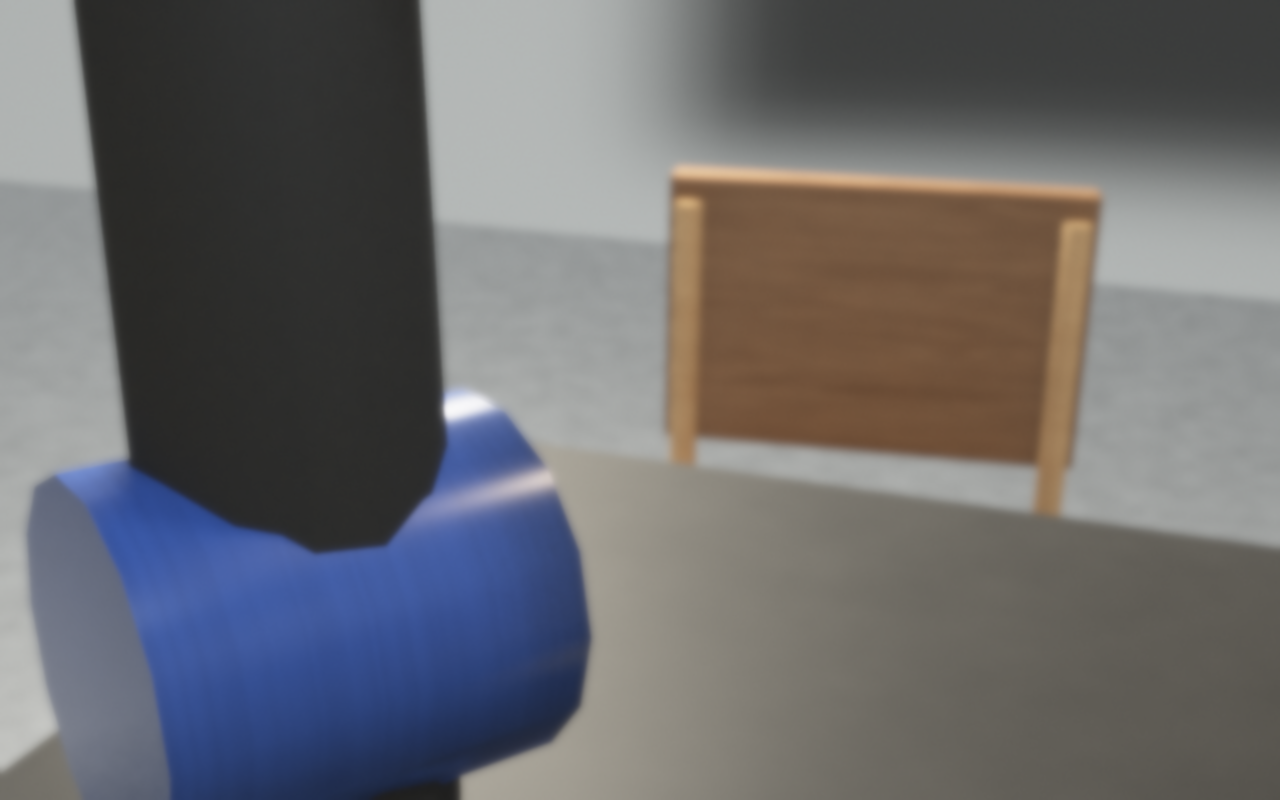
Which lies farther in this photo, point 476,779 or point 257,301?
point 476,779

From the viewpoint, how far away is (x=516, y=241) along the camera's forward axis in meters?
4.933

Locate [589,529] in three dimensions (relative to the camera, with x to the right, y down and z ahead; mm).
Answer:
(-29, 75, 882)

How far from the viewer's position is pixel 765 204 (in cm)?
152.7

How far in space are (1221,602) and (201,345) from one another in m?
0.619

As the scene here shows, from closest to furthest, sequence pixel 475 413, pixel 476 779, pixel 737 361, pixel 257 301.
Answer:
1. pixel 257 301
2. pixel 475 413
3. pixel 476 779
4. pixel 737 361

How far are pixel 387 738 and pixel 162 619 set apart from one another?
0.217 ft

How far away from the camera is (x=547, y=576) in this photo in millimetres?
399

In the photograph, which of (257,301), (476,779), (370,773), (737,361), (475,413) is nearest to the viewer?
(257,301)

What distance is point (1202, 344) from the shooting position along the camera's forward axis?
3950 millimetres

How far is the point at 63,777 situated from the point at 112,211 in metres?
0.361

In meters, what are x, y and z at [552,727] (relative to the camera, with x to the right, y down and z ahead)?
(-0.024, 0.091, 0.423)

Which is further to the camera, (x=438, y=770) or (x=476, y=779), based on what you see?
(x=476, y=779)

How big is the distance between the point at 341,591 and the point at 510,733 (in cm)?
6.9

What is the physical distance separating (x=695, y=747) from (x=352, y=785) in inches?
11.99

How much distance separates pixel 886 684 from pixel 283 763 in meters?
0.411

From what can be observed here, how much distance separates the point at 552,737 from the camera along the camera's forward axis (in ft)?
1.417

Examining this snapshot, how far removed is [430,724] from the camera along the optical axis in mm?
386

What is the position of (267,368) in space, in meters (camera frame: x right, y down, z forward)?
(-0.086, -0.007, 0.355)

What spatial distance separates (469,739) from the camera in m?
0.398

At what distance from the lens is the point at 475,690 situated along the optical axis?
390mm

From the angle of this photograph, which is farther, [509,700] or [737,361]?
[737,361]

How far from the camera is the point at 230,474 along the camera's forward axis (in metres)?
0.361
